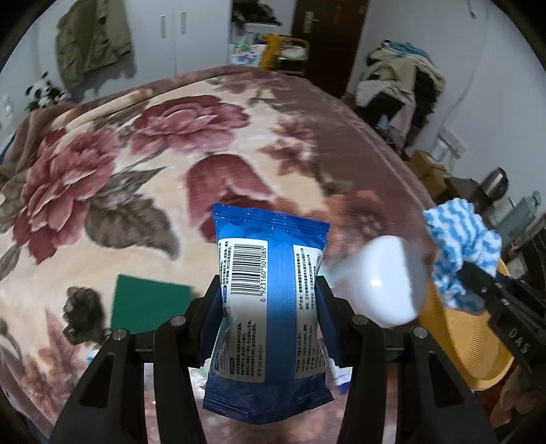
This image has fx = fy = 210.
Any idea how far the white-lidded container at (379, 280) is from the spot at pixel (218, 296) (m)? No need to be exact. Leave out the unit. Answer: 0.15
Tell me how far into the scene the spot at pixel (260, 247) sits, measured from the camera. Measure in m. No need to be exact. Leave out the unit. Answer: 0.11
Any idea how far the spot at pixel (147, 138) is from the spot at pixel (260, 247) (m)? No need to be exact. Leave out the unit. Answer: 0.62
Which object, the white-lidded container at (379, 280) or the spot at pixel (347, 278), has more distance to the camera? Answer: spot at pixel (347, 278)
If you measured from the camera, how much farther would the spot at pixel (107, 236) be than the spot at pixel (419, 308) (m)? No need to be exact. Leave out the unit. Answer: 0.16
Find the depth of the spot at pixel (147, 138). Measure in m. No need to be exact. Leave out the unit. Answer: 0.52
The spot at pixel (218, 296) — depth (m)? No need to be exact. Leave out the unit. Answer: 0.10
